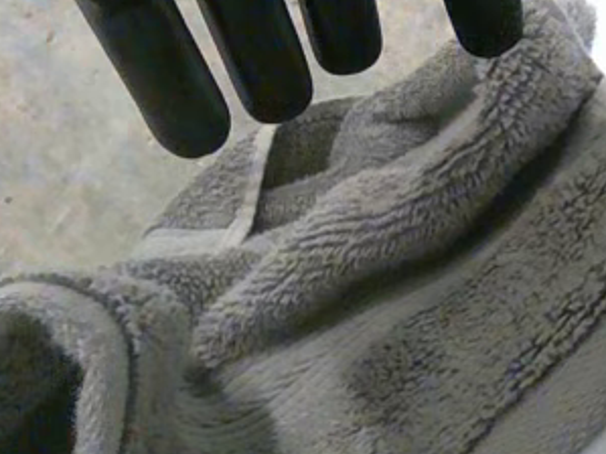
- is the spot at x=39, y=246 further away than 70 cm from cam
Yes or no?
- no
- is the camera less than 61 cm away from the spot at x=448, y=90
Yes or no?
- yes
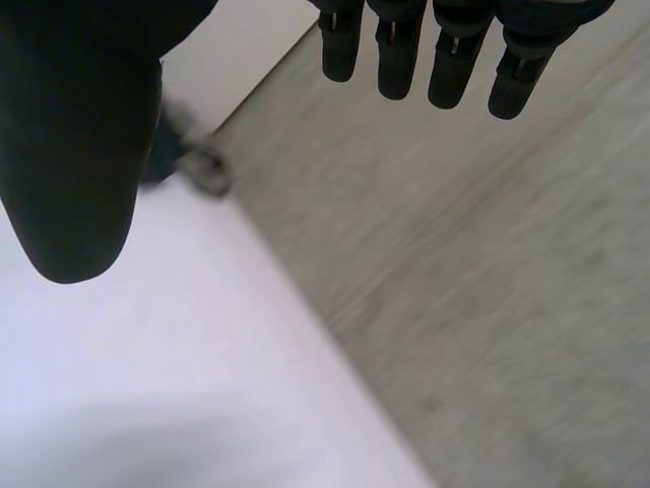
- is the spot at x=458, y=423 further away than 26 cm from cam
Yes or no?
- yes
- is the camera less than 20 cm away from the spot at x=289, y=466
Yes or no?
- no
